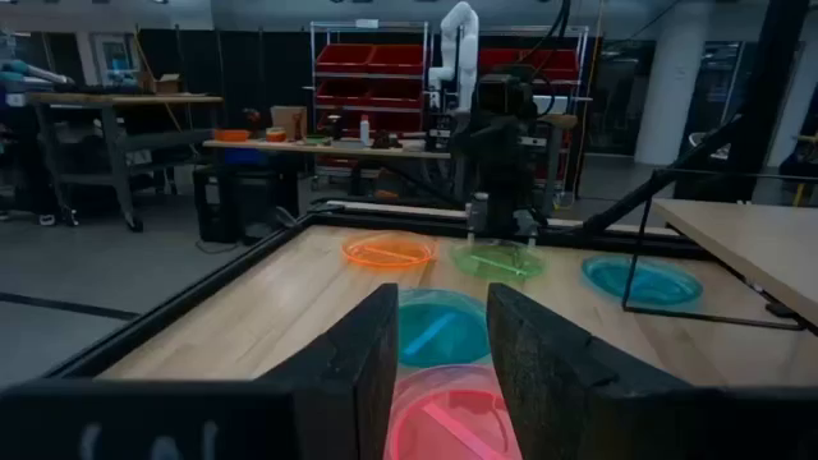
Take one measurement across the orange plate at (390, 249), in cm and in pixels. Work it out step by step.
Physical size ≈ 15.1 cm
Edge pixels: (343, 249), (435, 249)
Size in pixels = 435 - 343 = 92 px
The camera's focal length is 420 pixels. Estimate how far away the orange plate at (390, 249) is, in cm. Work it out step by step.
Depth = focal length × physical size / size in pixels = 420 × 15.1 / 92 = 68.9 cm
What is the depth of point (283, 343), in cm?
42.1
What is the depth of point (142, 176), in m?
3.741
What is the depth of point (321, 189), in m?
3.542
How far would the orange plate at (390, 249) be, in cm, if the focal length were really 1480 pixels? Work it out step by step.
Depth = focal length × physical size / size in pixels = 1480 × 15.1 / 92 = 242.9 cm
